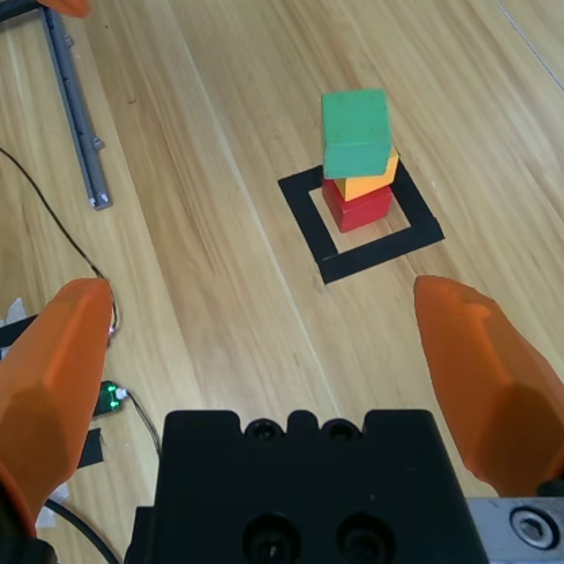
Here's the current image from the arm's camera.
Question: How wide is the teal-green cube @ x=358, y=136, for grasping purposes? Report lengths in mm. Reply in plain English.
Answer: In reality, the teal-green cube @ x=358, y=136 is 40 millimetres wide.

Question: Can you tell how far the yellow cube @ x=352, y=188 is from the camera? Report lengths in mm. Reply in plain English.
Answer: The yellow cube @ x=352, y=188 appears at a camera distance of 371 millimetres.

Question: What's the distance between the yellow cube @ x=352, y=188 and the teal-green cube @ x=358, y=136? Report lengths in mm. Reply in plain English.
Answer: A straight line from the yellow cube @ x=352, y=188 to the teal-green cube @ x=358, y=136 would be 55 millimetres long.

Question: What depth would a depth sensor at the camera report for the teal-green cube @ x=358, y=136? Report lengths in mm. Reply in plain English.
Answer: In this image, the depth of the teal-green cube @ x=358, y=136 is roughly 322 millimetres.

